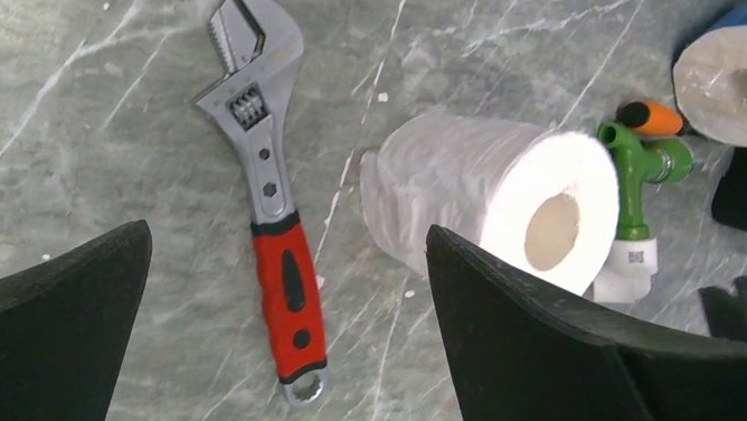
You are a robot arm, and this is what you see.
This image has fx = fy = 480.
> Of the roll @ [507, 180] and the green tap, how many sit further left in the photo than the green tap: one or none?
one
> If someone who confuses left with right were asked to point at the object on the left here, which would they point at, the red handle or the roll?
the roll
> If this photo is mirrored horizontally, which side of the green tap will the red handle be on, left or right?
right
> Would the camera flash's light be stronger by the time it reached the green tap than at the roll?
no
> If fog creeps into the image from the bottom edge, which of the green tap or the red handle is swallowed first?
the red handle
